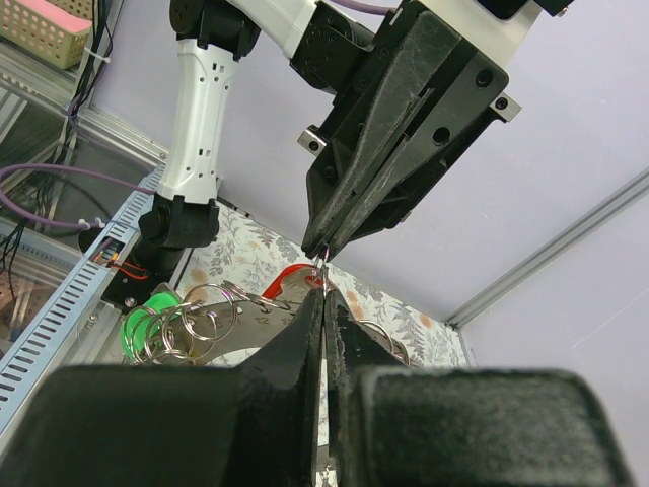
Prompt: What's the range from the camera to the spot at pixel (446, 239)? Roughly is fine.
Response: About 94 centimeters.

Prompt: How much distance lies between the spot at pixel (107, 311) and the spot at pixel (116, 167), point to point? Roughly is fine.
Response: About 34 centimeters, straight-line.

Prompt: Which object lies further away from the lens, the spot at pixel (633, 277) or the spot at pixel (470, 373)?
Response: The spot at pixel (633, 277) is the farther one.

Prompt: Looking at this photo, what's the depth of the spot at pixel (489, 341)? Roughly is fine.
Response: It's 99 centimeters away.

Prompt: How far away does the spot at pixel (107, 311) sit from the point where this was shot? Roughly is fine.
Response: About 51 centimeters.

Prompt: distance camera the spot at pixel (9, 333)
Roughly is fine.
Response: Estimated at 58 centimeters.

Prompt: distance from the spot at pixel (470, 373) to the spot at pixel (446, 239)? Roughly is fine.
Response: Approximately 95 centimeters.

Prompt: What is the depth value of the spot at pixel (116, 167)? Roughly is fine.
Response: It's 74 centimeters away.

